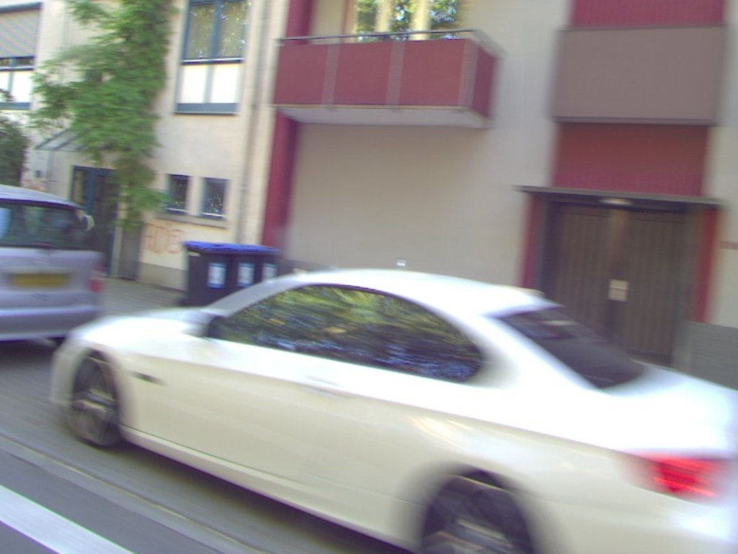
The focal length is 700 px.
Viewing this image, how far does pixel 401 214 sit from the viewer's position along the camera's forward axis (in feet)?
39.0

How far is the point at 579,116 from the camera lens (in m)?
11.6

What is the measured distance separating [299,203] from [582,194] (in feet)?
17.5

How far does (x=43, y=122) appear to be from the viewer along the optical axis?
13511 millimetres

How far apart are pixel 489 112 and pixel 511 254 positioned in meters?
2.11

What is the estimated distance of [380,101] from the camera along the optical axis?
10.7 m

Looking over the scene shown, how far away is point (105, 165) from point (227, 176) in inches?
112

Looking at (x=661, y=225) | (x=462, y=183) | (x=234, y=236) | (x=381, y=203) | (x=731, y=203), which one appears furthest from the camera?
(x=234, y=236)

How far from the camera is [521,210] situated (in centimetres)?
1066

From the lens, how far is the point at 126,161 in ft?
47.6

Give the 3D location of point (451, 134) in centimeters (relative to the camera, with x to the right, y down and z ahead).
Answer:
(134, -223, 1129)

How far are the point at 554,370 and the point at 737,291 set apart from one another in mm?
7071

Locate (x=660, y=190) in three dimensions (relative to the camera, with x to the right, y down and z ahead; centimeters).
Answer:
(412, -117, 983)

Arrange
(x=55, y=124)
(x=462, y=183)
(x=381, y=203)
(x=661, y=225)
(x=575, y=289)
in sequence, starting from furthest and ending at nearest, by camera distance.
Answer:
(x=55, y=124) > (x=381, y=203) > (x=462, y=183) > (x=575, y=289) > (x=661, y=225)

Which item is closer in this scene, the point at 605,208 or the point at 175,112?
the point at 605,208

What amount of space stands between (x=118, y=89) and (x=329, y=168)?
14.3 feet

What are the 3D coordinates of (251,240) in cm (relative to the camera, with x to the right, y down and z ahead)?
(-217, -64, 1287)

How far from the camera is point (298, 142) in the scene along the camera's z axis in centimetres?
1278

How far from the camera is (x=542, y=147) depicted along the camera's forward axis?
10.5 metres

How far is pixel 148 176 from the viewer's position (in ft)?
46.2

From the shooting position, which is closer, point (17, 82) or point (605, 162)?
point (605, 162)

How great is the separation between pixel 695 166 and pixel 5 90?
15.6 meters

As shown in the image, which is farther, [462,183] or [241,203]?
[241,203]
